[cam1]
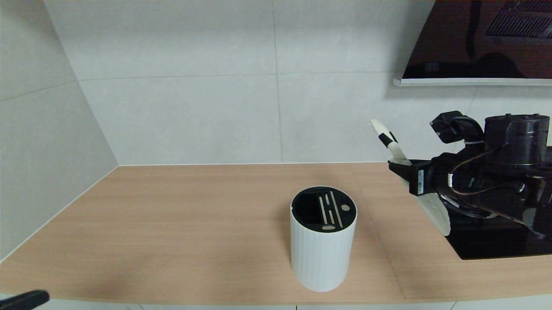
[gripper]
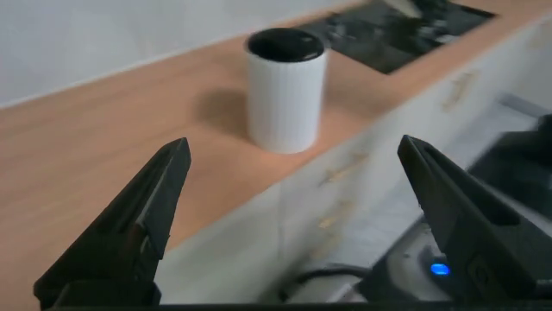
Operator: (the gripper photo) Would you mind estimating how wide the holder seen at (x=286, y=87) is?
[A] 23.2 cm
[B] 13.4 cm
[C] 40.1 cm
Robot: [B] 13.4 cm
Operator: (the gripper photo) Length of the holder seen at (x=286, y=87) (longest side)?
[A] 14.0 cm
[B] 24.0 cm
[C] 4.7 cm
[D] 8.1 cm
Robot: [B] 24.0 cm
